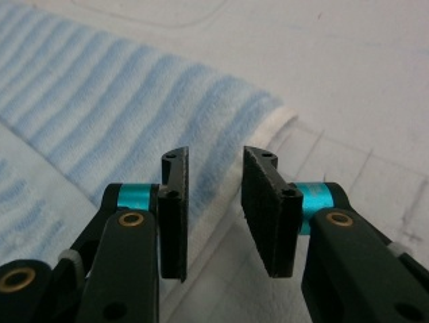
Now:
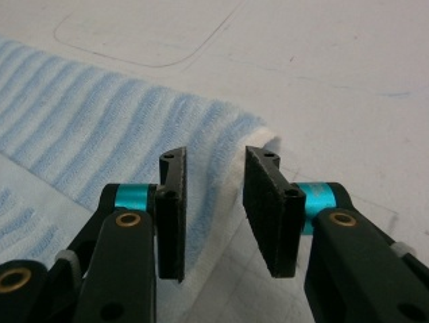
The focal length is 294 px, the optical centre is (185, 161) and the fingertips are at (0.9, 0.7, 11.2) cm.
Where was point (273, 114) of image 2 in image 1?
[296, 75]
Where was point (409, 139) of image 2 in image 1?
out of view
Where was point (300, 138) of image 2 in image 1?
[325, 99]
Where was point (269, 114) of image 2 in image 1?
[292, 75]
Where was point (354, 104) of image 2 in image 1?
[387, 63]
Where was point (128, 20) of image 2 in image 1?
out of view
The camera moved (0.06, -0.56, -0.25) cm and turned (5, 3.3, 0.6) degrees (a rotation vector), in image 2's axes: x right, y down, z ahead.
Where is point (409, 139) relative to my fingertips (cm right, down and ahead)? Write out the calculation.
Same point in image 1: out of view, so can't triangulate
Depth by eye ≈ 12.9 cm
Right of the camera = (x − centre x) × depth / focal length = (409 − 185) × 12.9 / 294 = 9.8 cm
Down from the camera = (y − centre y) × depth / focal length = (139 − 161) × 12.9 / 294 = -1.0 cm
Offset = (right, down, depth) − fingertips = (9.8, -1.0, 12.9) − (0.9, 0.7, 11.2) = (8.9, -1.7, 1.7) cm
Between the fingers? no
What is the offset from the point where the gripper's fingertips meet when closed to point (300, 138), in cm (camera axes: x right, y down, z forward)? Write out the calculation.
Same point in image 1: (325, 99)
Lens distortion: small
Without the rotation = (325, 99) rotated by (-5, -3.3, -0.6) degrees = (302, 125)
Shift in y = 125 − 138 = -13 px
Pixels from centre = 125 − 161 = -36 px
Depth = (focal length × move down − pixels from centre × move ahead) / shift = (294 × (-0.56) − (-36) × (-0.25)) / (-13) = (-164.64 − 9) / (-13) = -173.64 / (-13) = 13.4 cm
Right of the camera = (x − centre x) × depth / focal length = (300 − 185) × 13.4 / 294 = 5.2 cm
Down from the camera = (y − centre y) × depth / focal length = (138 − 161) × 13.4 / 294 = -1.0 cm
Offset = (right, down, depth) − fingertips = (5.2, -1.0, 13.4) − (0.9, 0.7, 11.2) = (4.3, -1.7, 2.2) cm
Between the fingers? no
